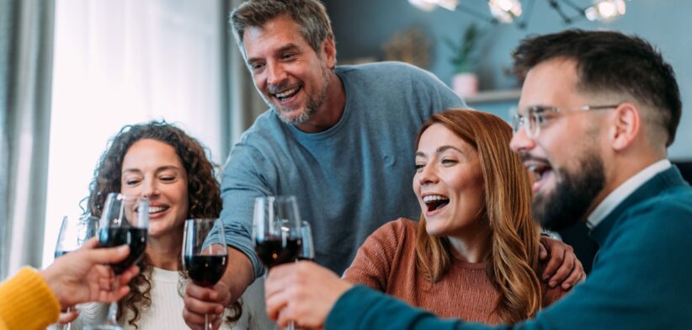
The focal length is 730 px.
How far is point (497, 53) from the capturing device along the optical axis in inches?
227

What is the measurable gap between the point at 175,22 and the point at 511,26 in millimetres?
2713

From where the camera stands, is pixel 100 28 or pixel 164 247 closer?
pixel 164 247

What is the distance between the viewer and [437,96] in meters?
2.67

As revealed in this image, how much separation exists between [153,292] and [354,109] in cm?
95

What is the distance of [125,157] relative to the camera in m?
2.38

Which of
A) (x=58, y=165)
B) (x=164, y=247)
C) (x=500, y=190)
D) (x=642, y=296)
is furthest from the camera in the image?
(x=58, y=165)

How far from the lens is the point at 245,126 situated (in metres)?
4.71

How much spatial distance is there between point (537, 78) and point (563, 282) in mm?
698

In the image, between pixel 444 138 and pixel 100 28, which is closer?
pixel 444 138

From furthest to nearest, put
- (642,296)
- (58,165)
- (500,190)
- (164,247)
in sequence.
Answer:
(58,165) → (164,247) → (500,190) → (642,296)

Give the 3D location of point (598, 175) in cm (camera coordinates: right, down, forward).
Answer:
(45, 2, 130)

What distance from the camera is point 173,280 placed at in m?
2.24

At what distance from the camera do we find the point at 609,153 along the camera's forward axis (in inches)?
51.1

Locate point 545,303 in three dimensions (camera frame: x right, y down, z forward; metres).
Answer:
(0.52, 0.36, 1.88)

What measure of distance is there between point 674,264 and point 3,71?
8.55 ft

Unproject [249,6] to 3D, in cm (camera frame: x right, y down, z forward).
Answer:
(-32, -53, 242)

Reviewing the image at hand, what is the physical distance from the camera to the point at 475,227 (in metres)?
2.01

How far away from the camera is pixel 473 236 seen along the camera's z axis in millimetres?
2014

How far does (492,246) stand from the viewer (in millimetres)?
2020

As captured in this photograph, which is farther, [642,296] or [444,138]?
[444,138]

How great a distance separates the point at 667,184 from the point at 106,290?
1114 mm

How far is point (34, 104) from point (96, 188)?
794mm
